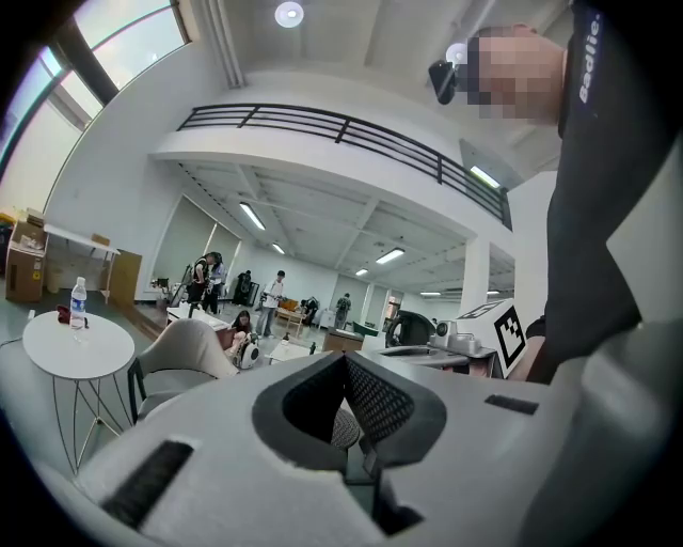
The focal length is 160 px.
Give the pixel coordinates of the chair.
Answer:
[190,345]

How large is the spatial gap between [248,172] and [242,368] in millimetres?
2996

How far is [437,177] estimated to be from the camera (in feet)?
6.283

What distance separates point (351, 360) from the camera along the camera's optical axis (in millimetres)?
98

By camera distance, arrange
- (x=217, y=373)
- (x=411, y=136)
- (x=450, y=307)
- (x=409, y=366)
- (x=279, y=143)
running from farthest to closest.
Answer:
(x=450, y=307), (x=411, y=136), (x=279, y=143), (x=217, y=373), (x=409, y=366)

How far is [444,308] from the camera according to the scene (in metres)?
4.593

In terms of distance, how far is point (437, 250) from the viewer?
308.8cm

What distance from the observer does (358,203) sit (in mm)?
2391

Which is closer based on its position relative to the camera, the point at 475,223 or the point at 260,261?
the point at 475,223

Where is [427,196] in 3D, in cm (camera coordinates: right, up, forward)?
(100.8, 89.1, 164.8)

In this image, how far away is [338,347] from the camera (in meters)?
3.157

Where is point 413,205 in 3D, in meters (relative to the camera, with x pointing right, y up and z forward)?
(0.830, 0.763, 1.676)

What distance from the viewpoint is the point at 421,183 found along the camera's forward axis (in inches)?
65.48

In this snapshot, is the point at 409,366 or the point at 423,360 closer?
the point at 409,366

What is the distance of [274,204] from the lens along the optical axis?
8.843 ft

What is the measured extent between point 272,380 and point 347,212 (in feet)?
9.456

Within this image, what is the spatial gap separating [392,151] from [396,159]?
17.4cm

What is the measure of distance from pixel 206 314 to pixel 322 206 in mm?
2419
